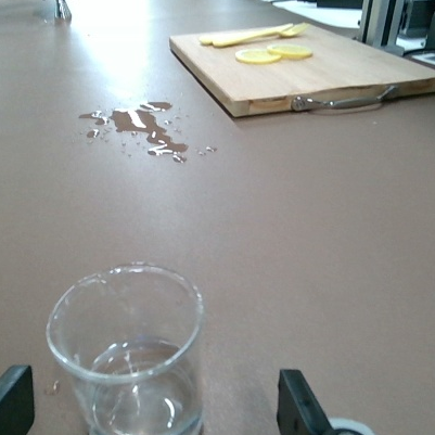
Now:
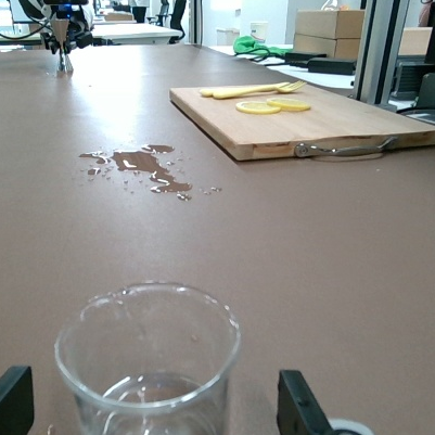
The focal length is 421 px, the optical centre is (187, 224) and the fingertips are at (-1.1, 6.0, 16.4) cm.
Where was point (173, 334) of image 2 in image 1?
[152, 305]
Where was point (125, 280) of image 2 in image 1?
[121, 246]
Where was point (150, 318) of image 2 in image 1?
[131, 293]
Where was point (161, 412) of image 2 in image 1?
[143, 378]
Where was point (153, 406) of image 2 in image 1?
[135, 375]
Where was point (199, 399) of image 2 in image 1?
[178, 358]
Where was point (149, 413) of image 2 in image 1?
[133, 380]
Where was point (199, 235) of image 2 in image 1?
[192, 199]
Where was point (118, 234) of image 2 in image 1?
[115, 201]
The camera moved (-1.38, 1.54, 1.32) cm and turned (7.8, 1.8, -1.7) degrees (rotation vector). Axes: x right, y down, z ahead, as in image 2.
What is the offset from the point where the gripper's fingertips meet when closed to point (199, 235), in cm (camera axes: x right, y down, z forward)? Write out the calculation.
Match in image 1: (192, 199)
Lens distortion: small
With the camera's turn undone = (192, 199) rotated by (-7.8, -1.8, 1.7) degrees = (179, 256)
Disparity in y = 256 − 235 = 21 px
Pixels from centre = 256 − 224 = 32 px
Depth = (focal length × move down − pixels from centre × move ahead) ÷ disparity = (421 × 1.54 − 32 × 1.32) ÷ 21 = (648.34 − 42.24) ÷ 21 = 606.1 ÷ 21 = 28.9 cm
Right of the camera = (x − centre x) × depth ÷ focal length = (199 − 187) × 28.9 ÷ 421 = 0.8 cm
Down from the camera = (y − centre y) × depth ÷ focal length = (235 − 224) × 28.9 ÷ 421 = 0.8 cm
Offset = (right, down, depth) − fingertips = (0.8, 0.8, 28.9) − (-1.1, 6.0, 16.4) = (1.9, -5.2, 12.5) cm
Between the fingers? no
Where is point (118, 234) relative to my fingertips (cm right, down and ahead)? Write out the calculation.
Match in image 1: (115, 201)
Lens distortion: small
With the camera's turn undone = (115, 201) rotated by (-7.8, -1.8, 1.7) degrees = (101, 256)
Disparity in y = 256 − 234 = 22 px
Pixels from centre = 256 − 224 = 32 px
Depth = (focal length × move down − pixels from centre × move ahead) ÷ disparity = (421 × 1.54 − 32 × 1.32) ÷ 22 = (648.34 − 42.24) ÷ 22 = 606.1 ÷ 22 = 27.6 cm
Right of the camera = (x − centre x) × depth ÷ focal length = (118 − 187) × 27.6 ÷ 421 = -4.5 cm
Down from the camera = (y − centre y) × depth ÷ focal length = (234 − 224) × 27.6 ÷ 421 = 0.7 cm
Offset = (right, down, depth) − fingertips = (-4.5, 0.7, 27.6) − (-1.1, 6.0, 16.4) = (-3.4, -5.3, 11.2) cm
Between the fingers? no
